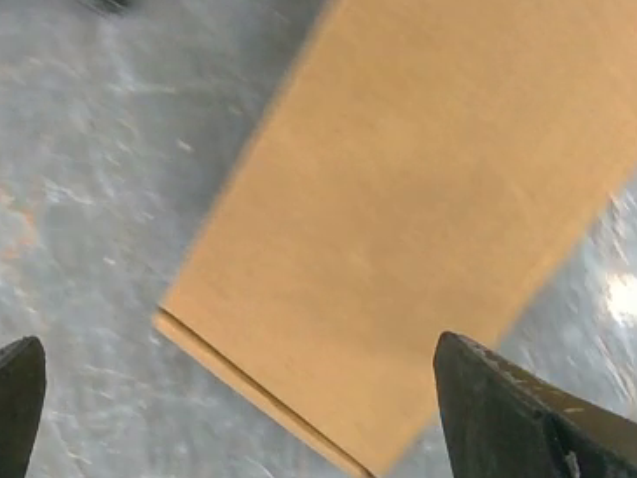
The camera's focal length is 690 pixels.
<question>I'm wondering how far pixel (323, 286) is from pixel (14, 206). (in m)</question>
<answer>0.167 m.</answer>
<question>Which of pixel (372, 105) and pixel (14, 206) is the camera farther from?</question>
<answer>Pixel (14, 206).</answer>
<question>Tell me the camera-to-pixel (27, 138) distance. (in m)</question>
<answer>0.289 m.</answer>
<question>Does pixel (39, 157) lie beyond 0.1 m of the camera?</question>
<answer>Yes.</answer>
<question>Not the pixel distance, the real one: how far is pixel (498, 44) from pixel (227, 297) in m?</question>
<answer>0.109 m.</answer>
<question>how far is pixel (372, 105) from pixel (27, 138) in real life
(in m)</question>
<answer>0.170 m.</answer>
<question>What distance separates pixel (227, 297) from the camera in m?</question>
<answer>0.221 m.</answer>
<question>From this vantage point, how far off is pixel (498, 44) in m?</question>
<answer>0.183 m.</answer>
